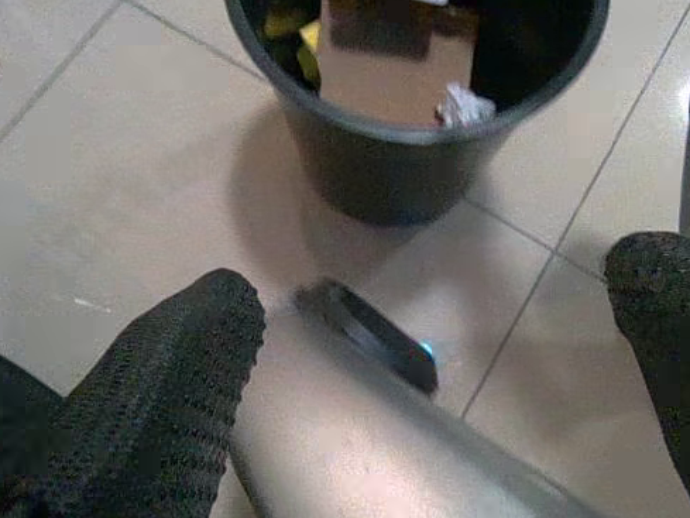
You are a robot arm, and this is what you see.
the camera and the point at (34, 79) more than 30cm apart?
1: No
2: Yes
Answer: 2
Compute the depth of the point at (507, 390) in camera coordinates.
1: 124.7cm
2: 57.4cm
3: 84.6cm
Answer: 2
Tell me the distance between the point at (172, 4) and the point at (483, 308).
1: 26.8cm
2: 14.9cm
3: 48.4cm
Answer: 3
